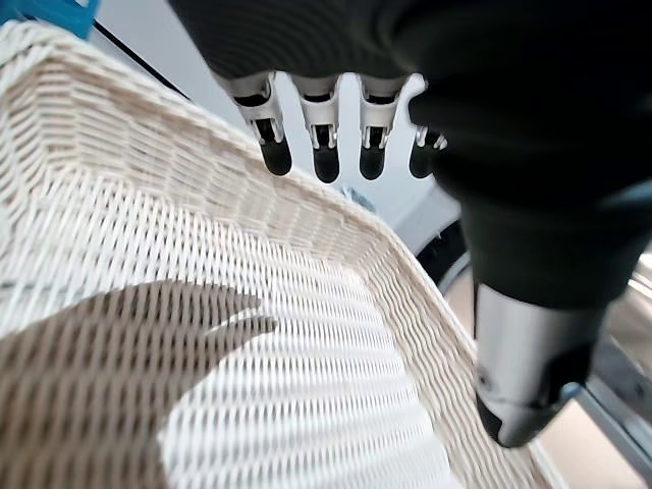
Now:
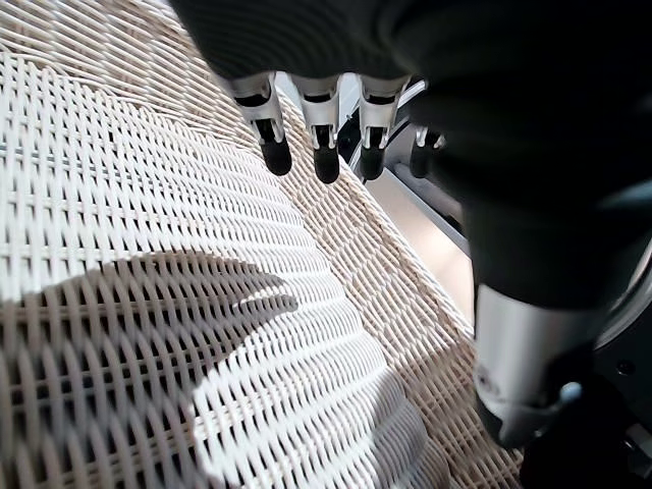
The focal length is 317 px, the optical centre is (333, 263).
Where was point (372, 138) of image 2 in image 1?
on the gripper
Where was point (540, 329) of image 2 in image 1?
on the gripper
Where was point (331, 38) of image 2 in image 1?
on the gripper
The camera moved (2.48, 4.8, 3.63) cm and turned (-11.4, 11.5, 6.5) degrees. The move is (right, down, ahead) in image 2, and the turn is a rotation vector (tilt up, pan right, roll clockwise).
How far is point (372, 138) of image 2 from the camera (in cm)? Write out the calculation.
In image 1: it moves with the camera, so can't triangulate
Depth by eye ≈ 14.9 cm
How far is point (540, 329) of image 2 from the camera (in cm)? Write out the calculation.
In image 1: it moves with the camera, so can't triangulate
Depth by eye ≈ 6.0 cm
